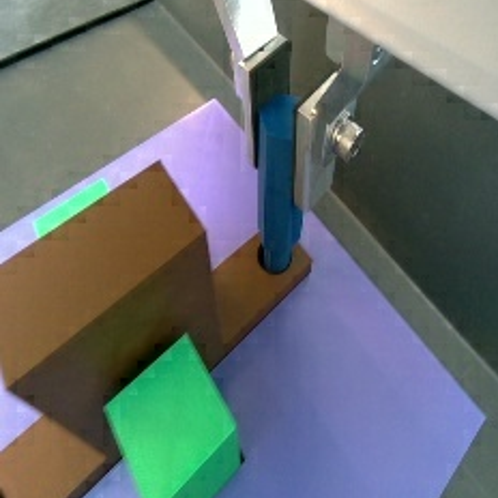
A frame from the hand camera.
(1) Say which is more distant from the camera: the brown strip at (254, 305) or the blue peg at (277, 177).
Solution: The brown strip.
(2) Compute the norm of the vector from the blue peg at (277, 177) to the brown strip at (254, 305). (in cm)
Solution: 5.7 centimetres.
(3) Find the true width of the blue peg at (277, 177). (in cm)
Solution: 1.6 centimetres.
